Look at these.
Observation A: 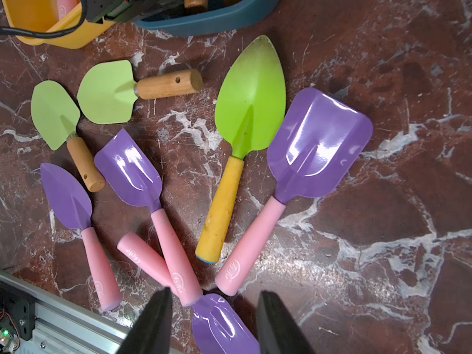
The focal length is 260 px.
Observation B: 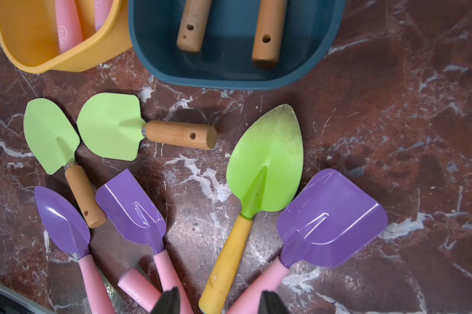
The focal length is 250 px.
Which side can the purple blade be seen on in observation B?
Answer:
left
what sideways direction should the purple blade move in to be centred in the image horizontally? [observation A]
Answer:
left
